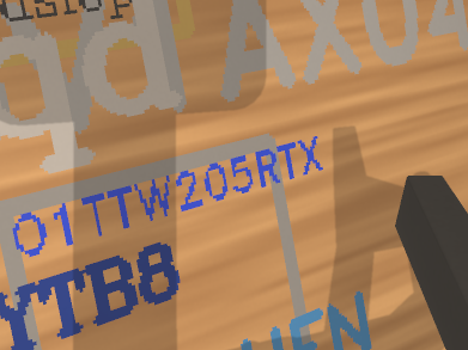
Which way, and how far, should the hand shift sideways to be centered on the spot at pixel (120,1) (centimeters)? Leave out the unit. Count right as positive.
=> -0.9
What's the approach distance from the fingertips to the spot at pixel (120,1) (centimeters)? Leave out the unit.
=> 3.8
